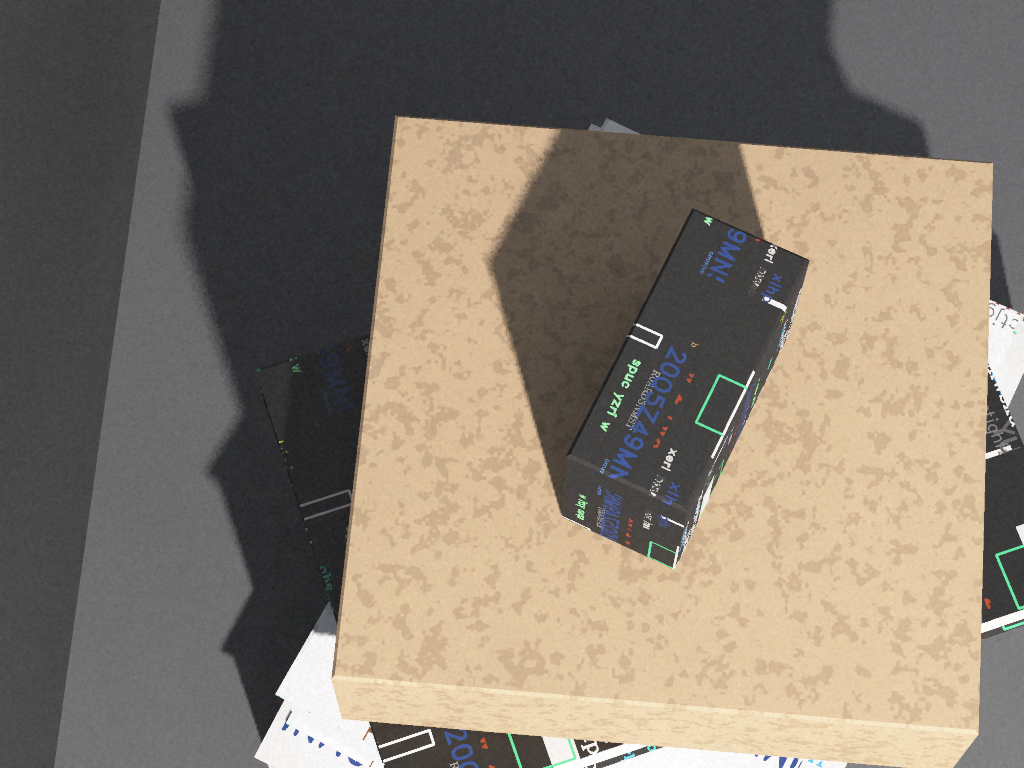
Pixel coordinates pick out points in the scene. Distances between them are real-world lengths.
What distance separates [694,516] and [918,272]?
9.1cm

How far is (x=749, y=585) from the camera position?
0.610m

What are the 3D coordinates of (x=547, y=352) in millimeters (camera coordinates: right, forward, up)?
(9, 630, 8)

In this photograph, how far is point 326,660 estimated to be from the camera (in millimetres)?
670

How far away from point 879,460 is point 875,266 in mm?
50

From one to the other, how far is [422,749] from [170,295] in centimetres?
19.7

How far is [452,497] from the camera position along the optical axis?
0.618 meters

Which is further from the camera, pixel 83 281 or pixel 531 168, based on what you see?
pixel 83 281

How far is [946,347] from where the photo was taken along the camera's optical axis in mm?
631

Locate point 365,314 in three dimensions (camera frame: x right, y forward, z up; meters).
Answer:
(-0.044, 0.776, 0.021)

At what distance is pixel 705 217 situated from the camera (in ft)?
1.943

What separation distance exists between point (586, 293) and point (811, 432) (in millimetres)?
64

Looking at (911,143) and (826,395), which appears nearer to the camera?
(826,395)

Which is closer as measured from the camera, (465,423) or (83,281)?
(465,423)

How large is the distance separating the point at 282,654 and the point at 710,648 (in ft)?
0.575

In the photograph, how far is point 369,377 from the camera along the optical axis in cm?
62.8

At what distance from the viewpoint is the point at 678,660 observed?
604 millimetres

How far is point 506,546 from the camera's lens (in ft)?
2.013

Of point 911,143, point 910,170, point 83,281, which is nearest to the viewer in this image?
point 910,170

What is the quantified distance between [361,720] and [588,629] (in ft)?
0.229

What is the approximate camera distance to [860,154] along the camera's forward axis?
0.649m

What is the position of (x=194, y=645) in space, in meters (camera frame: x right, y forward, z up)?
(-0.090, 0.741, -0.074)

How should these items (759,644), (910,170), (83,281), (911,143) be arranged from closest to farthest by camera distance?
(759,644), (910,170), (83,281), (911,143)
